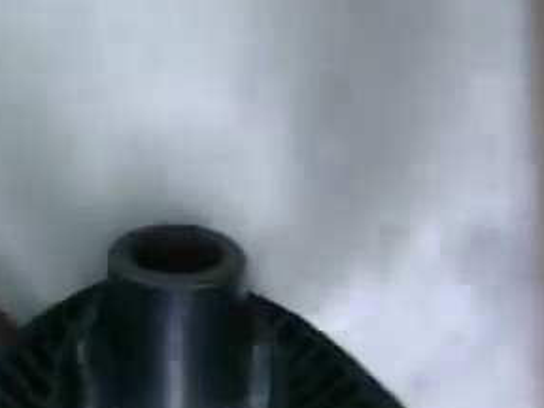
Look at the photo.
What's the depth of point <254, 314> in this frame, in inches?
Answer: 4.9 in, roughly.
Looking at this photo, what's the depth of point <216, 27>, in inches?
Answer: 4.5 in.
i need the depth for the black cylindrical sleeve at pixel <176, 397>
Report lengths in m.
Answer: That's 0.120 m.
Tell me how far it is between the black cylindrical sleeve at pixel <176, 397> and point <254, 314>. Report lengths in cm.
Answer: approx 1.6 cm
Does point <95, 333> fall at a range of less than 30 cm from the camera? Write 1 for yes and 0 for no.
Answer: 1
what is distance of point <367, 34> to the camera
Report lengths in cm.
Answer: I'd estimate 11.6 cm.
